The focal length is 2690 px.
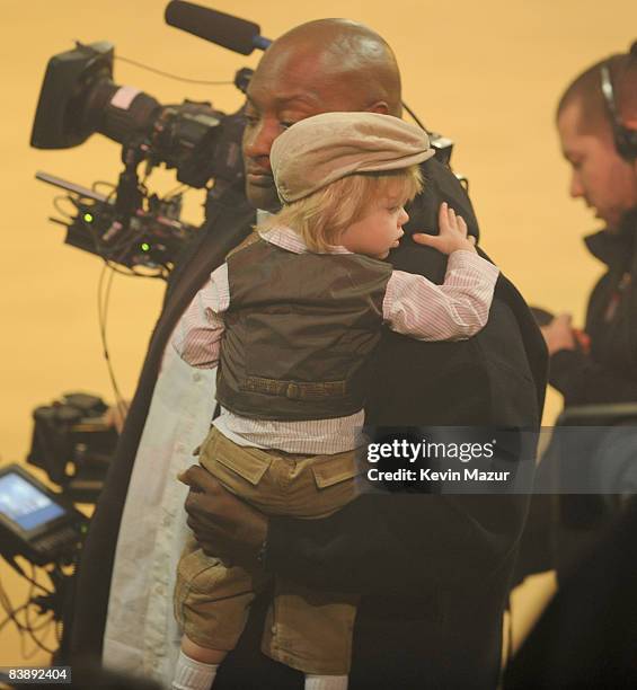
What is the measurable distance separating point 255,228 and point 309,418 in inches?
15.3

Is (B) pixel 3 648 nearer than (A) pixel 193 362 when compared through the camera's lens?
No

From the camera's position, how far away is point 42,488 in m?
5.40

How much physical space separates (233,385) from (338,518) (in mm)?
309

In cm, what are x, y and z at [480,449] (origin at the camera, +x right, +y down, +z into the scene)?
(29, 19, 484)

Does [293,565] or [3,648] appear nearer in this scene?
[293,565]

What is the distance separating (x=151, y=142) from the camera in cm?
508

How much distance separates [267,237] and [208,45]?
0.77 m

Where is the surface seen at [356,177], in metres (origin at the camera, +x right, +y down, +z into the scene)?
(0.06, -0.27, 4.34)

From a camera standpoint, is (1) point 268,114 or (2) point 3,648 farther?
(2) point 3,648

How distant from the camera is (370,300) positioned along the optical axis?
4402mm

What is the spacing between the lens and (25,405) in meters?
5.40

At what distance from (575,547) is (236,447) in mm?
740

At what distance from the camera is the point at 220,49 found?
511cm

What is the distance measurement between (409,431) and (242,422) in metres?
0.38

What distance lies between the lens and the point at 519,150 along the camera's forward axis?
5.12 m

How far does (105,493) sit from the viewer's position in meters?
5.16

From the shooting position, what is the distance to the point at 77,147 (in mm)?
5195

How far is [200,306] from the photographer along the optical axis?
4590 mm

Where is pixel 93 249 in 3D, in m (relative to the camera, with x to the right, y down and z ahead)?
(-0.44, -0.19, 5.23)

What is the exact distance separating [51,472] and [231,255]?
107 cm
